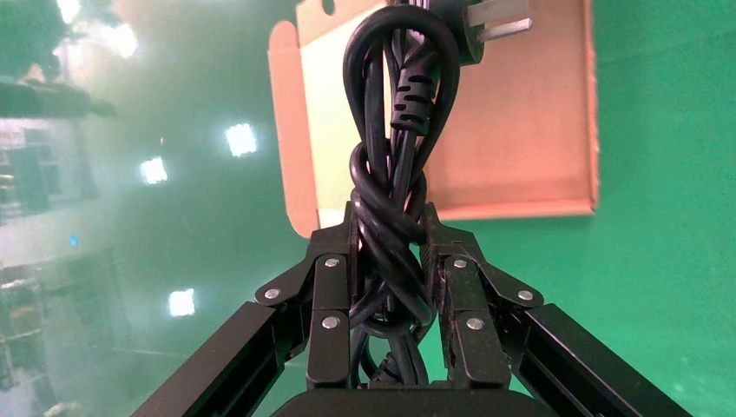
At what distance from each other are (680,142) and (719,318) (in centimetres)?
16.3

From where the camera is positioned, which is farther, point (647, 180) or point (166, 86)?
point (166, 86)

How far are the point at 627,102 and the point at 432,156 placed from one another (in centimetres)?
19.6

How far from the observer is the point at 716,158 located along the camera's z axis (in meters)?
0.324

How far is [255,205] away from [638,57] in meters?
0.506

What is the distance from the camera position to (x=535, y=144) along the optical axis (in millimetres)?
391

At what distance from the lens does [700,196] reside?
1.092ft

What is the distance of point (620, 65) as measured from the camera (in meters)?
0.347

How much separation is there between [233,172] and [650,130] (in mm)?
541

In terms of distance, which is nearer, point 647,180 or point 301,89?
point 647,180

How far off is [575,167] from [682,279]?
0.456ft

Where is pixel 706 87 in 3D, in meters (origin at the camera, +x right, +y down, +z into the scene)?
(0.289, -0.108, 0.321)

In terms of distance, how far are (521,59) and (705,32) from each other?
5.71 inches

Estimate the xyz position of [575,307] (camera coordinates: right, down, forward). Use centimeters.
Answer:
(21.5, 9.9, 39.1)

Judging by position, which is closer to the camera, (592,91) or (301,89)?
(592,91)

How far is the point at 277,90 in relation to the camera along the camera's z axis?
21.35 inches

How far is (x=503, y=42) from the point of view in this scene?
39.2 cm

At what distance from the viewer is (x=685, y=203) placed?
33.8 centimetres

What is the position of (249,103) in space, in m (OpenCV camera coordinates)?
(-0.179, -0.164, 0.566)

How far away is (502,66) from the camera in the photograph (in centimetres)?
39.5

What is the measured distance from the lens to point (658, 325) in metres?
0.359
